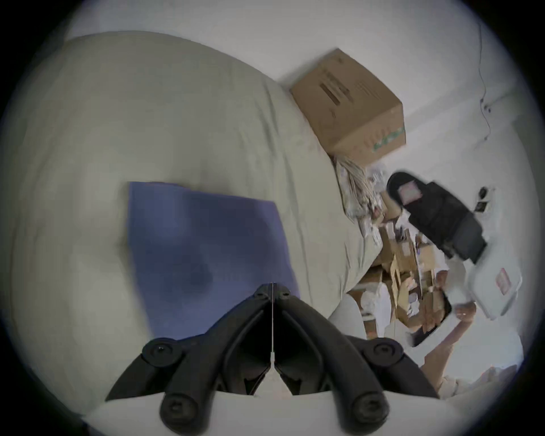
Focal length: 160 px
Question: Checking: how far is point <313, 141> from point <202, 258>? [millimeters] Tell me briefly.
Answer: Approximately 708 mm.

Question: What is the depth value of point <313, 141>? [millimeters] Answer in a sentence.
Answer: The camera is 686 mm from point <313, 141>.

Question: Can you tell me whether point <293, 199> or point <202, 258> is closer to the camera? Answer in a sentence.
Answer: Point <202, 258> is nearer the lens.

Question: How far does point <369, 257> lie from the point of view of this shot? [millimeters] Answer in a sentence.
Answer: It's about 656 mm away.

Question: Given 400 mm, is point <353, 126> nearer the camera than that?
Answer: no

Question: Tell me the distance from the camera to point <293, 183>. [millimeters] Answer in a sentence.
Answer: That's 399 mm.

